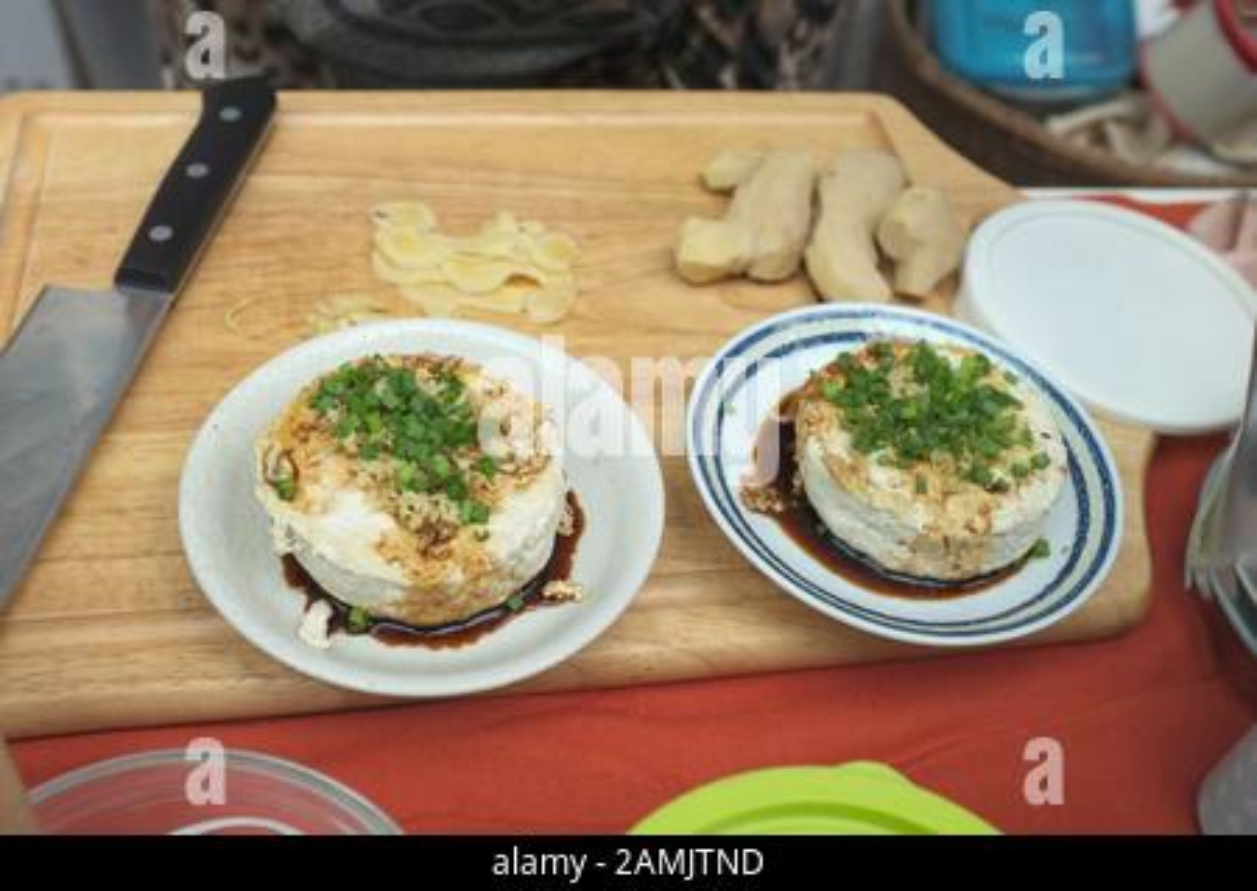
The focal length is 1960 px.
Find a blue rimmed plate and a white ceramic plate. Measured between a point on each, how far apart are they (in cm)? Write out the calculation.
Blue rimmed plate: pixel (817, 585), depth ≈ 67.7 cm
White ceramic plate: pixel (403, 668), depth ≈ 63.2 cm
Offset in the image plane ≈ 14.0 cm
Depth offset = 67.7 − 63.2 = 4.5 cm
Distance = √(offset in the image plane² + depth offset²) = √(14.0² + 4.5²) = 14.7 cm
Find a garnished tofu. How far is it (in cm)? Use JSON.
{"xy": [414, 487], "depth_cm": 64.7}
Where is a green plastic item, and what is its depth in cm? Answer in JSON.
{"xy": [814, 805], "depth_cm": 59.9}
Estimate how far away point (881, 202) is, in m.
0.850
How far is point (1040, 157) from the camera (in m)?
1.108
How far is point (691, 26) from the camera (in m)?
1.036
